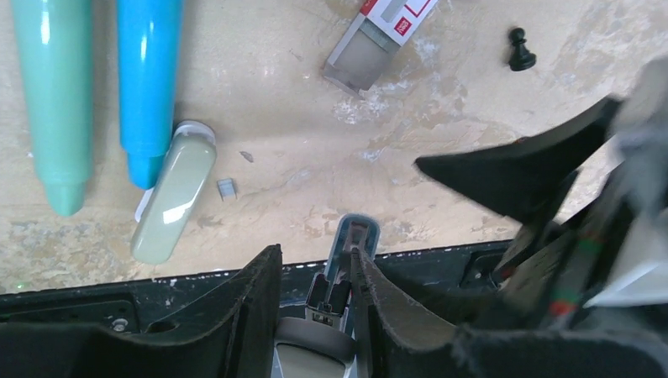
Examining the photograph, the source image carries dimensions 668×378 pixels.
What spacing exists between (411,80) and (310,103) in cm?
8.6

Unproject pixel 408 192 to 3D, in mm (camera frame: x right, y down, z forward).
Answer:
(79, 4, 382)

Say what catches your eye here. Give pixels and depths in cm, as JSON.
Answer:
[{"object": "staple box", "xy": [386, 30], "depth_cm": 25.1}]

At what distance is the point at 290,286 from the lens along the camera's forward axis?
0.096 meters

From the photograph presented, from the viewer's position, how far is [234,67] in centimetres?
25.3

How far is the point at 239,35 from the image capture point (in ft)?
0.791

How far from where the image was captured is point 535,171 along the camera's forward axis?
191mm

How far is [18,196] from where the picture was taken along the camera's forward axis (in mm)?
265

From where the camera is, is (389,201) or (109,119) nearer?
(109,119)

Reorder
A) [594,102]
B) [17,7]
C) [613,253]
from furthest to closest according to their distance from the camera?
[594,102], [17,7], [613,253]

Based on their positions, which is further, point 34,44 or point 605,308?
point 34,44

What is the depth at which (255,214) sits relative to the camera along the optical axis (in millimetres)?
340

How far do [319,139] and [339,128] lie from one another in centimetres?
1.9

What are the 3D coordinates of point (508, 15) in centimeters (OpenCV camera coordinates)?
(14.0, -13.9, 28.7)

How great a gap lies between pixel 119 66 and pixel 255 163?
0.123 meters

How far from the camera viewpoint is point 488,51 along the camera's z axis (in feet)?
0.993

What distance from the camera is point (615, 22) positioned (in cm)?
32.1

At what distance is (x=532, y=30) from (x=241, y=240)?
1.055ft
